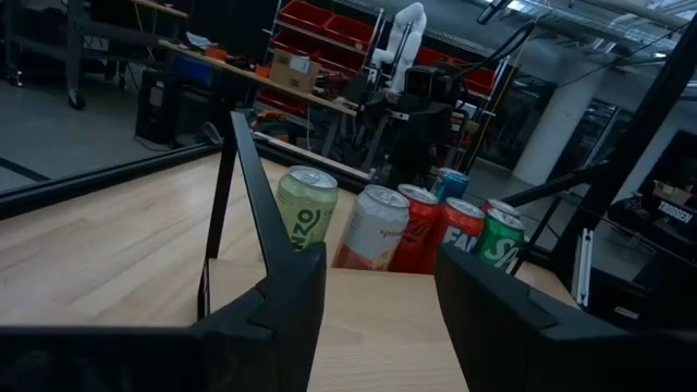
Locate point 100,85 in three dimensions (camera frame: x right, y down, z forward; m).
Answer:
(-2.515, -1.144, 3.506)

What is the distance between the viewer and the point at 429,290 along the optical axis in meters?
0.403

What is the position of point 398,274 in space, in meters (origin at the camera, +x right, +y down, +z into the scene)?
(0.055, 0.088, 0.409)

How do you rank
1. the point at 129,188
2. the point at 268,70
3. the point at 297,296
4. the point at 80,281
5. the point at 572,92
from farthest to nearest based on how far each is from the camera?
the point at 572,92, the point at 268,70, the point at 129,188, the point at 80,281, the point at 297,296

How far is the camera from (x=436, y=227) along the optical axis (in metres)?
0.452

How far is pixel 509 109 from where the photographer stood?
441.0cm

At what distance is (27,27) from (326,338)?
3765 mm

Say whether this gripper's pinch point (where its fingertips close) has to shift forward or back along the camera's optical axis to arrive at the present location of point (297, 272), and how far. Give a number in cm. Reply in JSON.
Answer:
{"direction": "back", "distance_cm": 2.9}

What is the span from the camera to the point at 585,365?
0.050 meters

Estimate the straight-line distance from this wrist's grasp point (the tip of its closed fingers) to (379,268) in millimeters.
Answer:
299

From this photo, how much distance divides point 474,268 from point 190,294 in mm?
314

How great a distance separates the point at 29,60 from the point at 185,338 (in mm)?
3973

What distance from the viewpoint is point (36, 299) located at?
0.888ft

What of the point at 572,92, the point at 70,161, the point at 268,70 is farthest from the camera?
the point at 572,92

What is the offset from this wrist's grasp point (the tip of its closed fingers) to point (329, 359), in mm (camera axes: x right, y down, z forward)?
(-26, 101, 152)

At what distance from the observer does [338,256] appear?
0.408 m

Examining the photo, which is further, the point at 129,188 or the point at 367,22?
the point at 367,22

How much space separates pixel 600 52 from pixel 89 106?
5.472 meters

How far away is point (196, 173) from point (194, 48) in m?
2.618

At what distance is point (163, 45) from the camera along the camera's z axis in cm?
267.5

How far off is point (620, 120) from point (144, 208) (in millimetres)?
5342

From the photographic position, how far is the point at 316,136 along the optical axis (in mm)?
3562

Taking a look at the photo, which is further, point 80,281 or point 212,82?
point 212,82

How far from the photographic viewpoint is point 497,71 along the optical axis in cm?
385.2

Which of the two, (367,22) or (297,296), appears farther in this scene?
(367,22)

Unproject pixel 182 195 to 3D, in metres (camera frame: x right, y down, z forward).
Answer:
(-0.238, -0.005, 0.496)

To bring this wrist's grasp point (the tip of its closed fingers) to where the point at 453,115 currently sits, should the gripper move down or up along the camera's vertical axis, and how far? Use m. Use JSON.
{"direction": "up", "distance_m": 0.148}
